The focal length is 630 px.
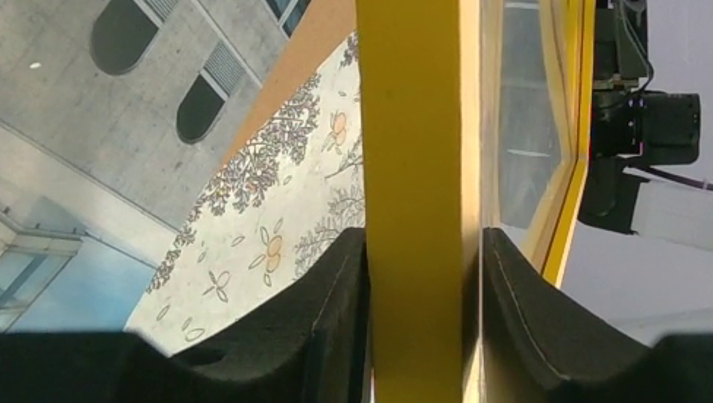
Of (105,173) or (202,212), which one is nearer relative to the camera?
(105,173)

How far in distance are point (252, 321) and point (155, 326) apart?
133mm

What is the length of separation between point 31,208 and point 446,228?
0.098 m

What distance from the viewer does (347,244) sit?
0.419 ft

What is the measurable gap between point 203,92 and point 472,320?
10.9 centimetres

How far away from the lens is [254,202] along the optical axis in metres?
0.241

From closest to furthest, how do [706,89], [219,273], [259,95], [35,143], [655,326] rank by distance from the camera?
1. [35,143]
2. [259,95]
3. [219,273]
4. [706,89]
5. [655,326]

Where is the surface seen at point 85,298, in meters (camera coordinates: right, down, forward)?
(-0.070, 0.025, 0.175)

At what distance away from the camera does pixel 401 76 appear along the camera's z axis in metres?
0.100

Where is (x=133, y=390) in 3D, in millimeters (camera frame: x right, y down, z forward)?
(-12, 10, 38)

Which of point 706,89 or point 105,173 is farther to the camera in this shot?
point 706,89

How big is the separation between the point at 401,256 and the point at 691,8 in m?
0.738

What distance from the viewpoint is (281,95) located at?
0.224 metres

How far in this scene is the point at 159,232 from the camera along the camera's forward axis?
0.192 metres

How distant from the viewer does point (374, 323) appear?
4.53 inches

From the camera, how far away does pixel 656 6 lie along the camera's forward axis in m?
0.706

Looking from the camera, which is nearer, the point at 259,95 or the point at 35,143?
the point at 35,143

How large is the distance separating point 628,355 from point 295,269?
0.731ft

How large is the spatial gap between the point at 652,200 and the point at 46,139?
21.27 inches

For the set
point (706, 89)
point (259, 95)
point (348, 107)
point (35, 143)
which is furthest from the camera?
point (706, 89)

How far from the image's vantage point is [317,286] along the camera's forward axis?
0.104 metres

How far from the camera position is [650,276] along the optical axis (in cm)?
87.3

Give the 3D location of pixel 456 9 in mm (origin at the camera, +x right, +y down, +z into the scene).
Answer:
(16, -30, 94)
